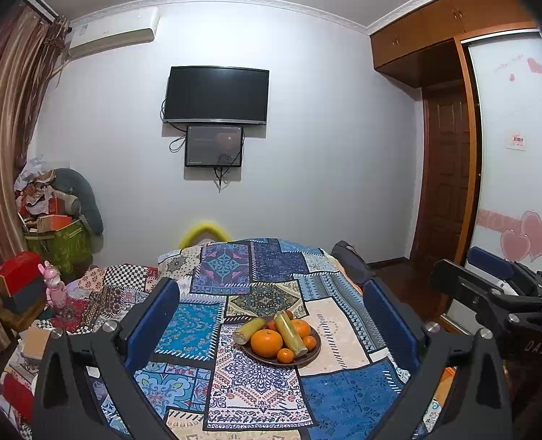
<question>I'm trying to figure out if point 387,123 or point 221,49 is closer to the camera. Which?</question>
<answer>point 221,49</answer>
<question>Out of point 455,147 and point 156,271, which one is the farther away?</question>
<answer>point 455,147</answer>
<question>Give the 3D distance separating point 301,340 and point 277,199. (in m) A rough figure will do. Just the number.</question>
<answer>1.3</answer>
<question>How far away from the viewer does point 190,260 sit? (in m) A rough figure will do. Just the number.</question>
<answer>0.8</answer>
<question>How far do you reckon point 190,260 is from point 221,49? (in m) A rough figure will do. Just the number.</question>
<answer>1.5</answer>
